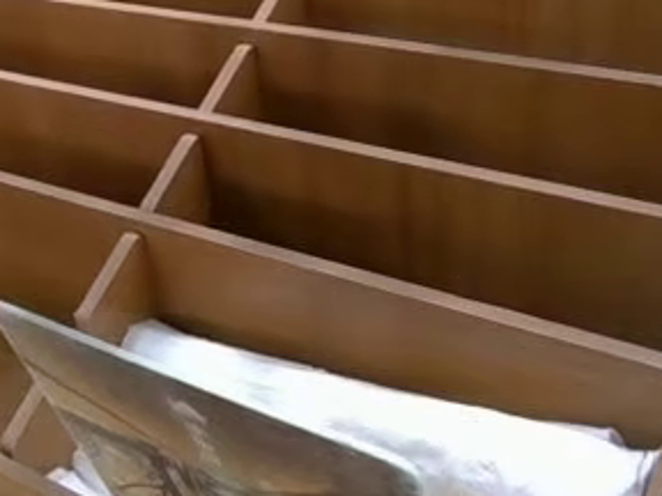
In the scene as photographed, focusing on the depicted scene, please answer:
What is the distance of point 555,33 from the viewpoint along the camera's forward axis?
21.2cm

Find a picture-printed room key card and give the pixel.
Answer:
(226,483)

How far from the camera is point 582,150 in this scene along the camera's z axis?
0.198 m

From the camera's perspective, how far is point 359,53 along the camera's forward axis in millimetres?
204

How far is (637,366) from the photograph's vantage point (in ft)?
0.520

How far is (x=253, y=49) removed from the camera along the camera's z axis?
0.213m

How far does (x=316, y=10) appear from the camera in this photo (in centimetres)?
22.9
